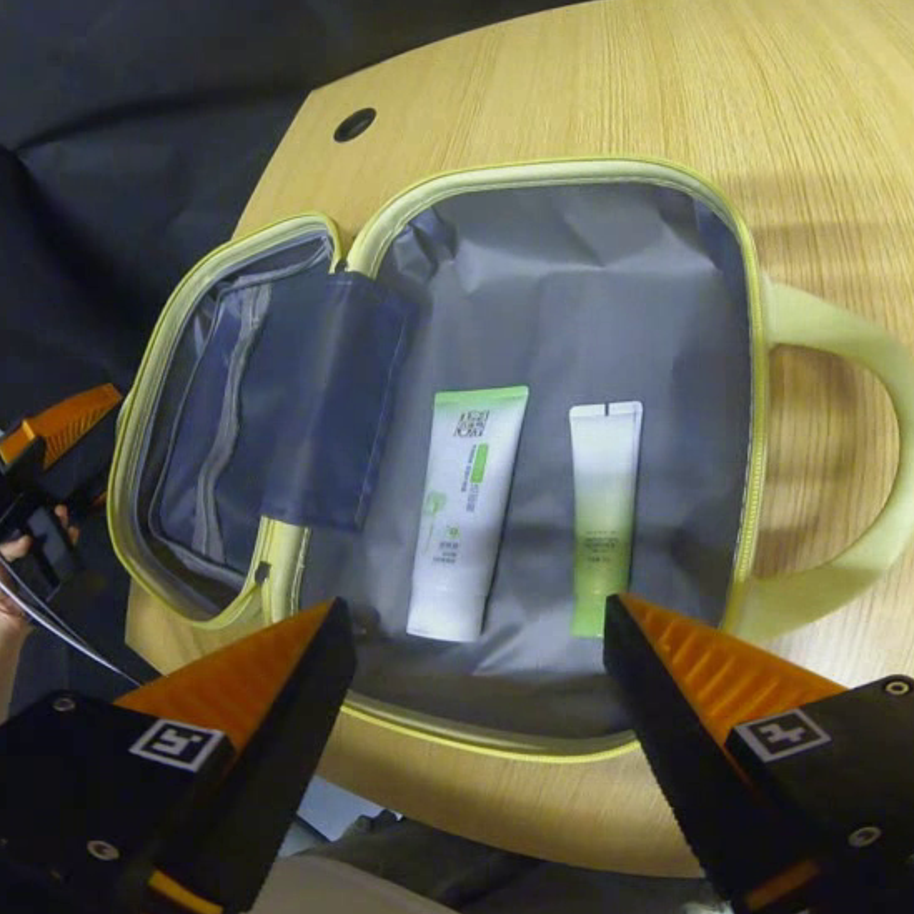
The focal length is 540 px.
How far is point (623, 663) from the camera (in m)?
0.119
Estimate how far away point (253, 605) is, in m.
0.247
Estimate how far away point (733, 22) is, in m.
0.309
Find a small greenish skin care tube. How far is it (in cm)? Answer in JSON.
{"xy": [478, 417], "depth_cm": 28.4}
